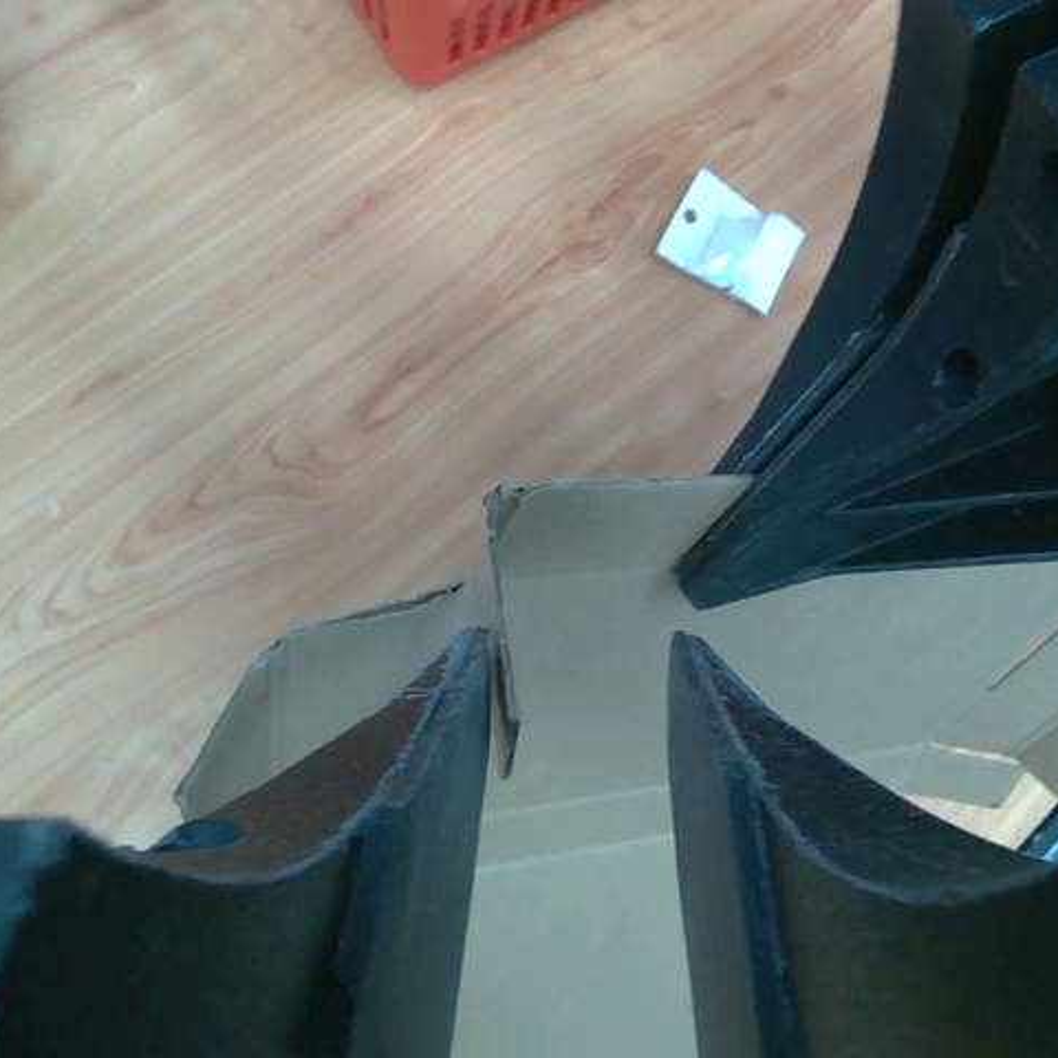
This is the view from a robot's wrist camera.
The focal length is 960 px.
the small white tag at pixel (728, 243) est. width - 64 mm
